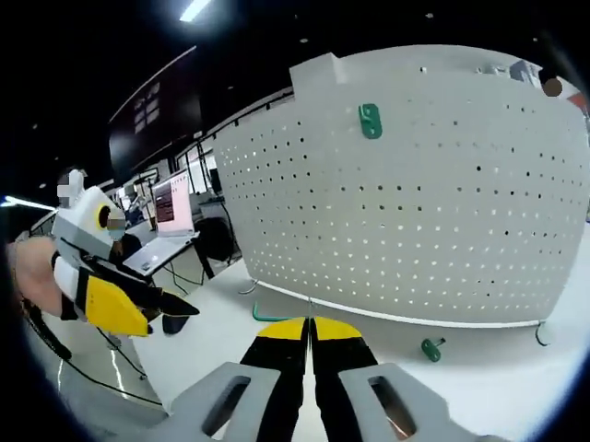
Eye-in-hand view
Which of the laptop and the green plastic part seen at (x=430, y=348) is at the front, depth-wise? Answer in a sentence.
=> In the depth comparison of the laptop and the green plastic part seen at (x=430, y=348), the closer one is the green plastic part.
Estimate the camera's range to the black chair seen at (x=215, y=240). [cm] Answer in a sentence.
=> The camera sees the black chair seen at (x=215, y=240) at a depth of 249.0 centimetres.
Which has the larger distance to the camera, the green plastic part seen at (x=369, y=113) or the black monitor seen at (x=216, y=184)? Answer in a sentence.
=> Comparing how far the green plastic part seen at (x=369, y=113) and the black monitor seen at (x=216, y=184) are from the camera, the farther is the black monitor.
